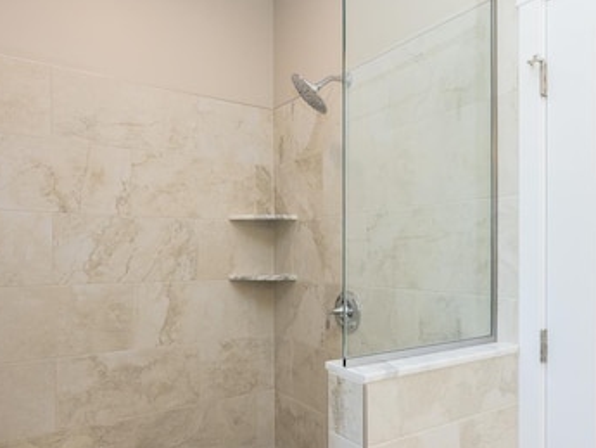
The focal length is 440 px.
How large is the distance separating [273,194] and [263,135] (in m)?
0.31

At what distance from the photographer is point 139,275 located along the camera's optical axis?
6.50 feet

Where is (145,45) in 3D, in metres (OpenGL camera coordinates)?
(-0.69, 0.80, -2.08)

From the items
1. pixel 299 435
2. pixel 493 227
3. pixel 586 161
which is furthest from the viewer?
pixel 299 435

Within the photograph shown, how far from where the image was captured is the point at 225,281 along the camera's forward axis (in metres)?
2.20

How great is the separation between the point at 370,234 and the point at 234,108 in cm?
131

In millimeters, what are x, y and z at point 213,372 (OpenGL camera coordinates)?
(-417, -742, -2129)

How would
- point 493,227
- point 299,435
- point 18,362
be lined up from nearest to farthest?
point 493,227 < point 18,362 < point 299,435

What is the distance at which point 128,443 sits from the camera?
74.7 inches

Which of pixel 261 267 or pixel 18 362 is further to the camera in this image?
pixel 261 267

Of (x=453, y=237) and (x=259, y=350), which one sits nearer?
(x=453, y=237)

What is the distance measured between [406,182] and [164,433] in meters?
1.59

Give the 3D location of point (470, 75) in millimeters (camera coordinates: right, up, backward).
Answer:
(542, 459, -1396)

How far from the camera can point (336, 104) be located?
1.94 metres

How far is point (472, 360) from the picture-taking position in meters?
1.14

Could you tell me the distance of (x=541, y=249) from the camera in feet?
3.96

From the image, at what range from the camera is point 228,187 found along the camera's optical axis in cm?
224

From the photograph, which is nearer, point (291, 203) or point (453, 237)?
point (453, 237)

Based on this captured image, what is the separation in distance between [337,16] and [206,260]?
1265 millimetres

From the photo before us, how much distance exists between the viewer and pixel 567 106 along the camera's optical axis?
1169 mm

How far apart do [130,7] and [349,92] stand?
4.38ft

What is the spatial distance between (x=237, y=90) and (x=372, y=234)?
1372mm

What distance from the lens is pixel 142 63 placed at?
2.06m
